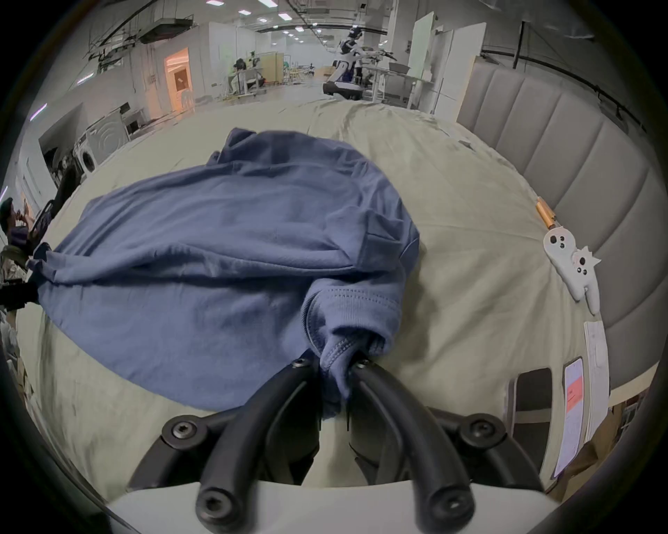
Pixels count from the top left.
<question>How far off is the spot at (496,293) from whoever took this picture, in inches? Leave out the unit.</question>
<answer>6.1</answer>
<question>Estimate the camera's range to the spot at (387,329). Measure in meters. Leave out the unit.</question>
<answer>0.099</answer>
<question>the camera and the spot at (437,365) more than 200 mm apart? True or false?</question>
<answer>False.</answer>
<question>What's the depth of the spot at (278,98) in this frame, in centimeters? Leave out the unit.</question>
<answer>303.9</answer>
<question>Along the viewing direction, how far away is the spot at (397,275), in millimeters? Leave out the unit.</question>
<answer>132</answer>
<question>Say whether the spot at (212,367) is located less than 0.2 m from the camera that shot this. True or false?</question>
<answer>True.</answer>
